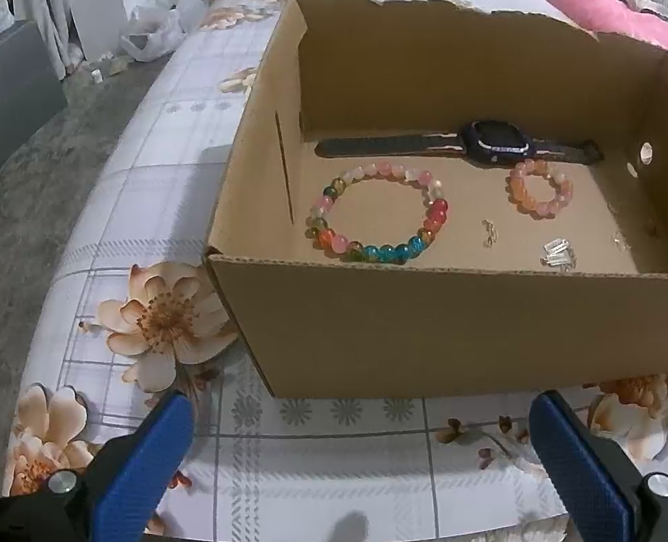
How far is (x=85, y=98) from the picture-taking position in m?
1.319

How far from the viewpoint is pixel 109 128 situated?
1172 millimetres

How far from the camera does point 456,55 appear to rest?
25.4cm

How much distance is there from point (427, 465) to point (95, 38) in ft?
6.662

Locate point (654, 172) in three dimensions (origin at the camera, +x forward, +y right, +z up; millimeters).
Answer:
(259, 259, 84)

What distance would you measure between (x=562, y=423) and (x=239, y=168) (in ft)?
0.381

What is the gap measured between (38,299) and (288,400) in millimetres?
918

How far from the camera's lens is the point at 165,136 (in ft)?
1.042

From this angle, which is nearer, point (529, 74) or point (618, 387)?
point (618, 387)

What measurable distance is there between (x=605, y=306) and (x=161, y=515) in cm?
20.1

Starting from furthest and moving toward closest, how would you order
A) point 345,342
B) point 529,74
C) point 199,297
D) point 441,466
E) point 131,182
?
point 131,182, point 529,74, point 199,297, point 441,466, point 345,342

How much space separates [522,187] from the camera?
261 millimetres

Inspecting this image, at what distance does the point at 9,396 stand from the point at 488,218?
0.951 metres

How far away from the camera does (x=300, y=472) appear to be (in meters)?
0.172

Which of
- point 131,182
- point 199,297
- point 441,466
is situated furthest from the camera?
point 131,182

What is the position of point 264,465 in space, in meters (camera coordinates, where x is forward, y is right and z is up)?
(0.174, -0.033, -0.089)

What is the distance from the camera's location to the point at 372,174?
0.278 metres

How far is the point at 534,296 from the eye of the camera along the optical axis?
0.348ft

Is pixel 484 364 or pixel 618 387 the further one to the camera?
pixel 618 387

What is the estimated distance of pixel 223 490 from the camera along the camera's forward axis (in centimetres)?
16.6

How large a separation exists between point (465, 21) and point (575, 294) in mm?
218

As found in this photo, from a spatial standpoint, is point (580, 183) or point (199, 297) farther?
point (580, 183)

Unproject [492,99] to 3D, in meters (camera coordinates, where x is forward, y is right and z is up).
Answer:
(0.278, 0.117, 0.131)
